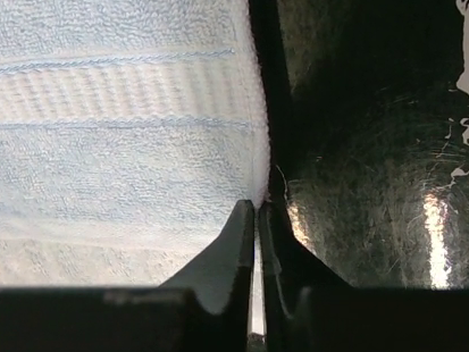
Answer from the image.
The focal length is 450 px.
fingertip plane to the towel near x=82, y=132 (cm) ... 3.1
TCP lateral offset to the towel (cm; use signs: + is right) ... -6.5
